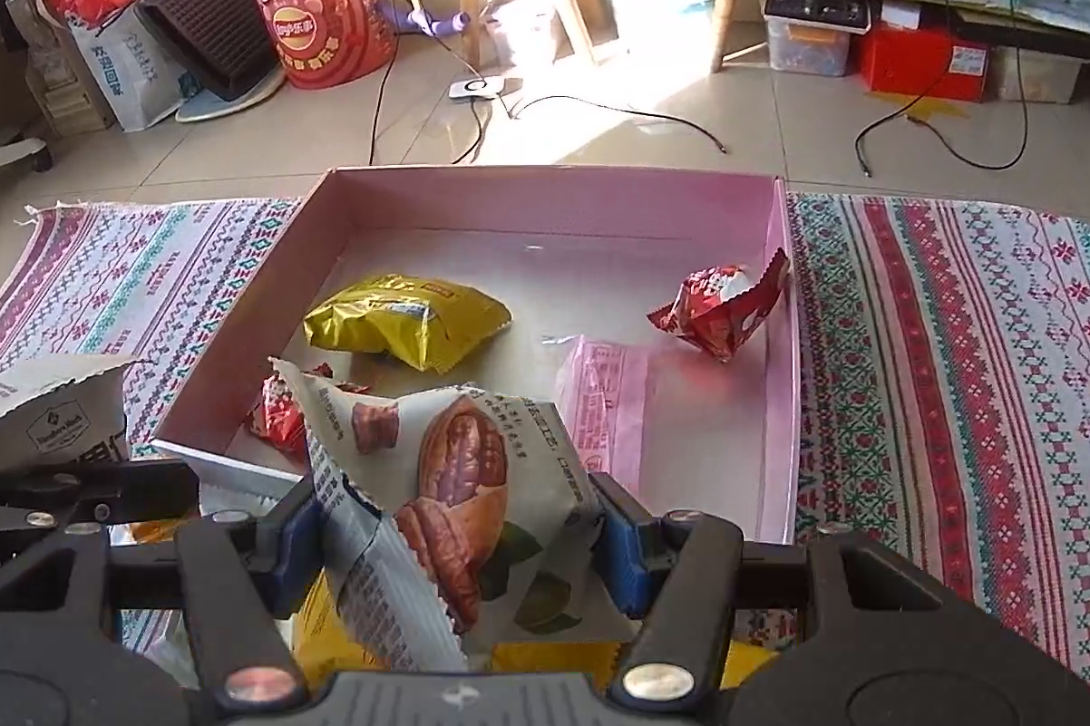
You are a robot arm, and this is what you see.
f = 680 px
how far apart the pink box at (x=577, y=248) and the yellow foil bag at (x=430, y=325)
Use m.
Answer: 0.111m
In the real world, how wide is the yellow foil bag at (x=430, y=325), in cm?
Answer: 3.9cm
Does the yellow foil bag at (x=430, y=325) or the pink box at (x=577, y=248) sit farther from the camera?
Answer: the pink box
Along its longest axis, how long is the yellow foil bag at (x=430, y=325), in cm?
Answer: 7.8cm
